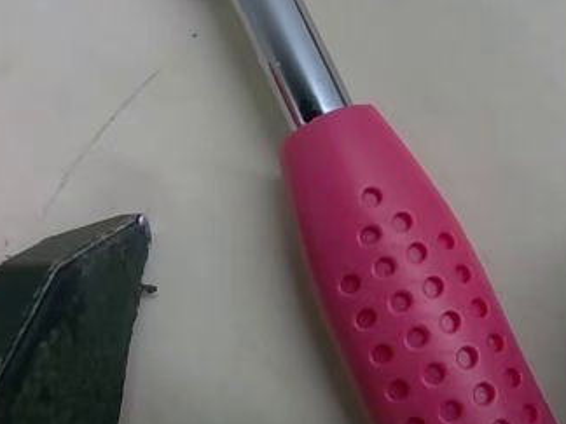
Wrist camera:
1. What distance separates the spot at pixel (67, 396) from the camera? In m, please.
0.072 metres
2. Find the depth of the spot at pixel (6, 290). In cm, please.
7.0 centimetres
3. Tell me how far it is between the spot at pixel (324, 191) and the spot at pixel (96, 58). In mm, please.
45 millimetres
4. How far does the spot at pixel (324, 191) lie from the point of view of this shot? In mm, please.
85 millimetres
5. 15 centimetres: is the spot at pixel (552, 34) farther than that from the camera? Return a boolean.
false
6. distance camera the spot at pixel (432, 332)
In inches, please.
3.1 inches
